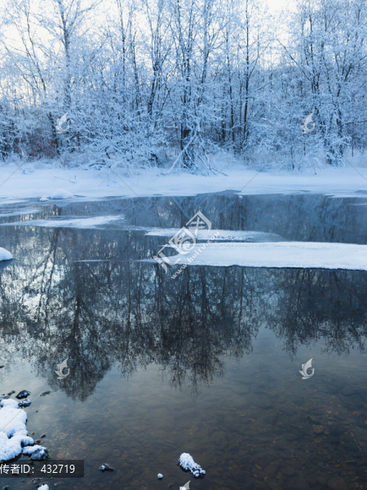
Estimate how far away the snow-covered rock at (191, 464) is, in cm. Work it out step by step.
Opposite edges: (180, 454), (201, 476)
Actual span ≈ 23.7 cm
Span in the image = √((201 - 180)² + (476 - 454)²) = 30 px
Focal length ≈ 450 px
Distance from the camera = focal length · actual span / span in the image = 450 · 23.7 / 30 = 355.5 cm
